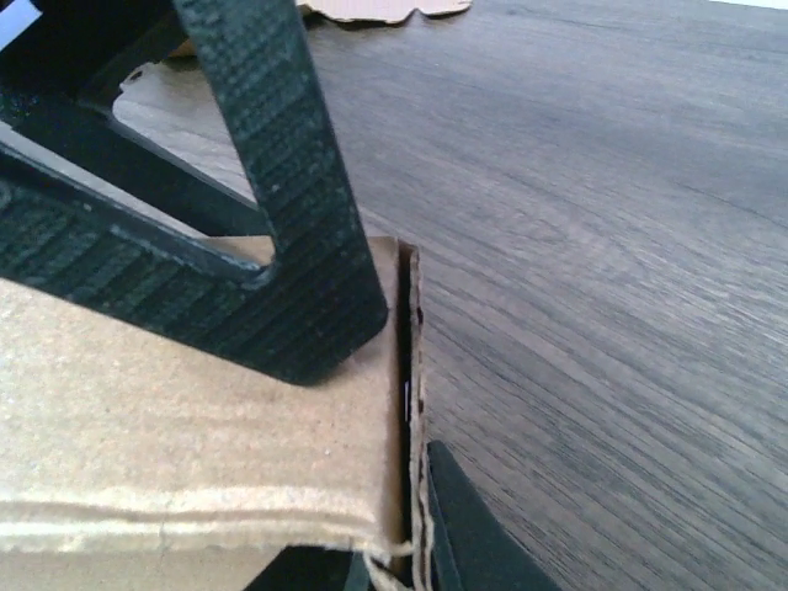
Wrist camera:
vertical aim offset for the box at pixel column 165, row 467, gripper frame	Up by 2.9 cm
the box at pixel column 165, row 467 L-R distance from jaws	Left by 2.8 cm
